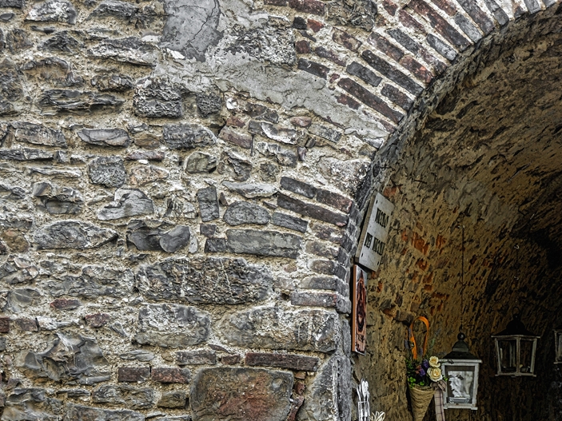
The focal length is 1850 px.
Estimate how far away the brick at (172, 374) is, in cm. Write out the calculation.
Edge pixels: (151, 374), (188, 375)
True span ≈ 14.3 cm
Apparent span = √((188 - 151)² + (375 - 374)²) = 37 px
Depth = focal length · true span / apparent span = 1850 · 14.3 / 37 = 715.0 cm
